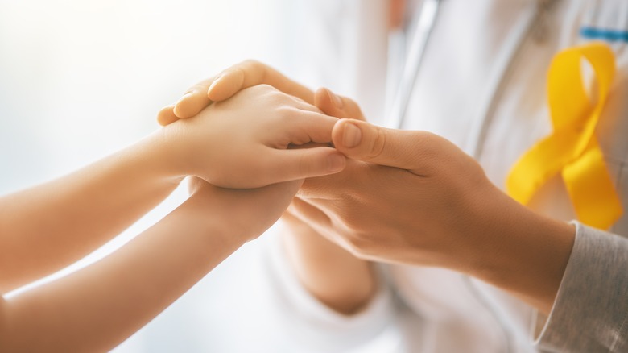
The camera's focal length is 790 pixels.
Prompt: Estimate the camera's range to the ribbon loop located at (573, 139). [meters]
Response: 0.414 meters

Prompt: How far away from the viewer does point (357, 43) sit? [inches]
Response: 19.9 inches

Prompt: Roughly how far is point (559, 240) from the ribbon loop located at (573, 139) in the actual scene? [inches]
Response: 2.6 inches

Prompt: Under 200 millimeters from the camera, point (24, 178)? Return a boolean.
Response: false

